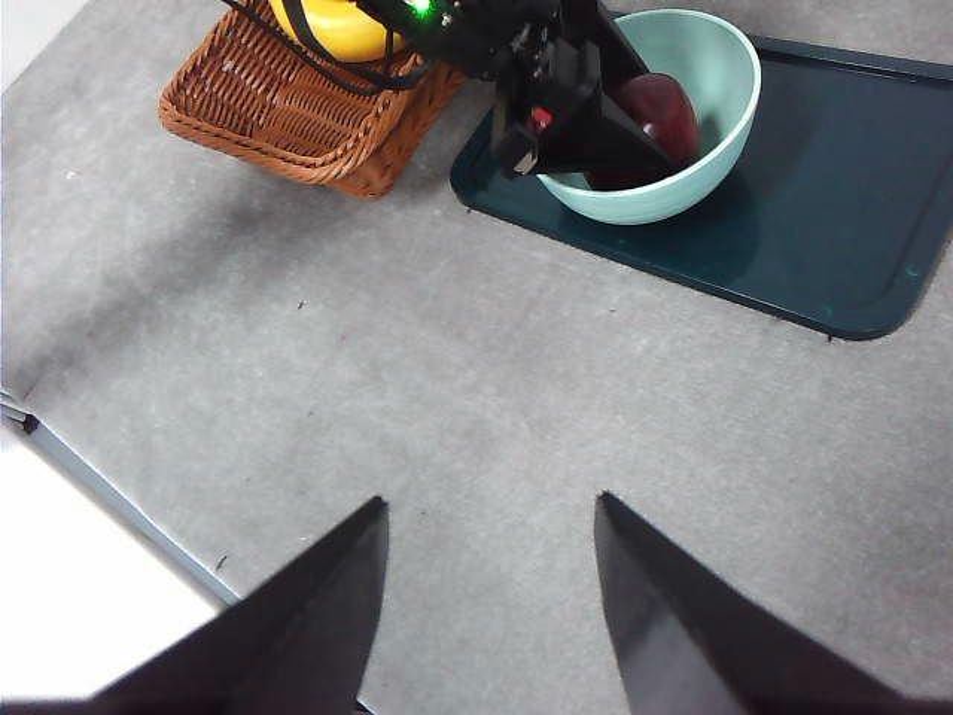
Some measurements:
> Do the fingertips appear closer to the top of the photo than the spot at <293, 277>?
No
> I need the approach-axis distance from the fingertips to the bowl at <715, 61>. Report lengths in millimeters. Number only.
271
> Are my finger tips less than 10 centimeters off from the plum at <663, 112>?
No
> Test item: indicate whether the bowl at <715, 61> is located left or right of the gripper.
right
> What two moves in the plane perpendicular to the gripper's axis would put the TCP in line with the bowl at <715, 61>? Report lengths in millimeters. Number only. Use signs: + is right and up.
(115, 87)
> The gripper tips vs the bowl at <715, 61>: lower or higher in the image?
Lower
